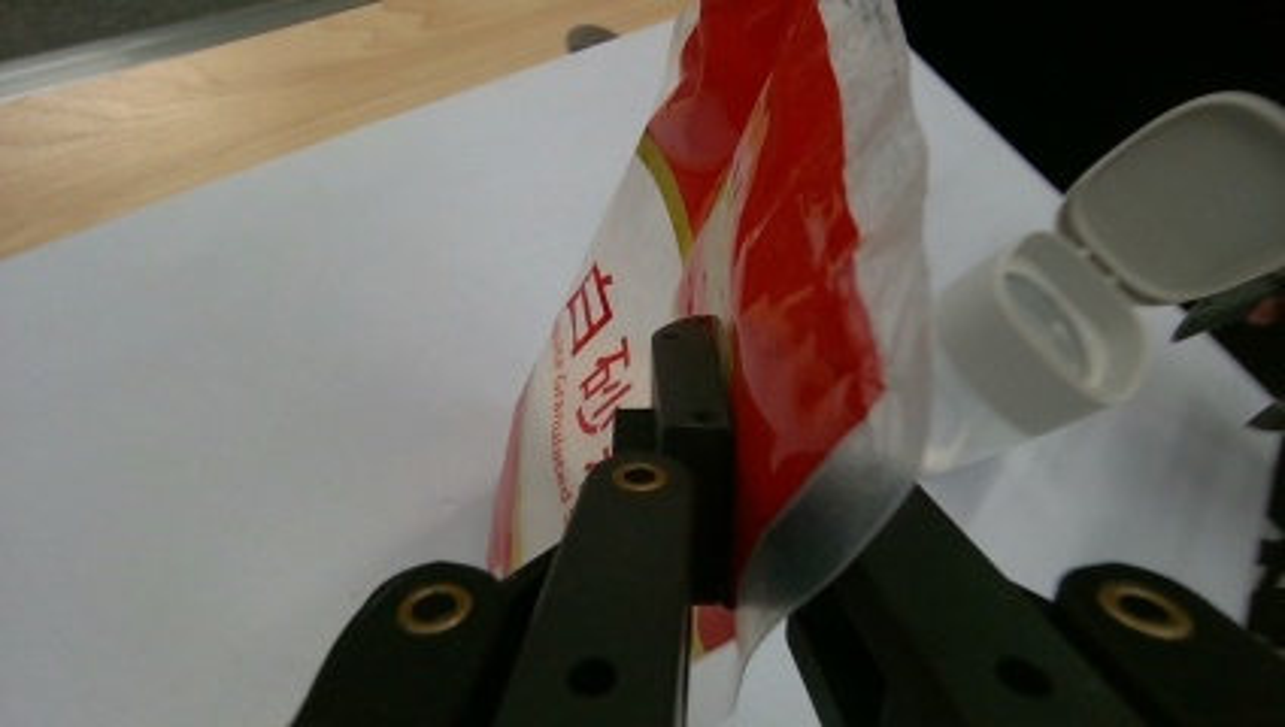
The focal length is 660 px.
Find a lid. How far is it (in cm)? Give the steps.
Location: (1174, 204)
Edge pixels: (1171, 110), (1171, 301)
Span in the image = 301 - 110 = 191 px
Actual span ≈ 8.1 cm
Depth = focal length * actual span / span in the image = 660 * 8.1 / 191 = 28.0 cm
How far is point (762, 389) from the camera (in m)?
0.08
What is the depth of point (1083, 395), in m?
0.25
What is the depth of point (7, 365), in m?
0.21
